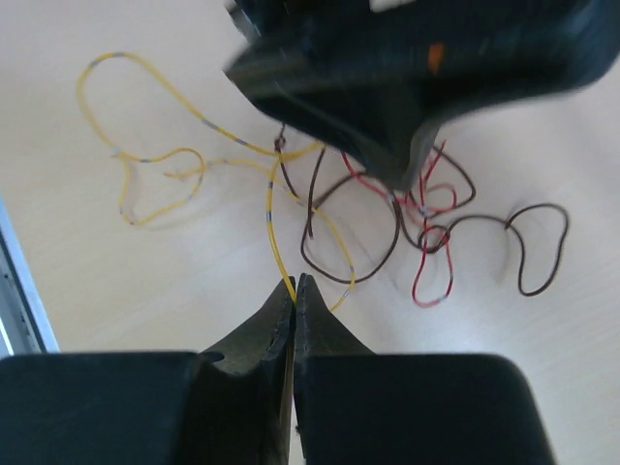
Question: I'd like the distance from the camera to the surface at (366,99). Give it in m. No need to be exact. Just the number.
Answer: 0.11

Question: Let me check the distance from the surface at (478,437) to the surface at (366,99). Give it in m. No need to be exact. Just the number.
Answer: 0.09

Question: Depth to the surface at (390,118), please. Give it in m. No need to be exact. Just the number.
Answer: 0.11

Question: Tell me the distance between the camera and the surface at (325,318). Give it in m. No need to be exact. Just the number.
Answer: 0.10

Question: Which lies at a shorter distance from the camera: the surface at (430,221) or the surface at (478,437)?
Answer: surface at (478,437)

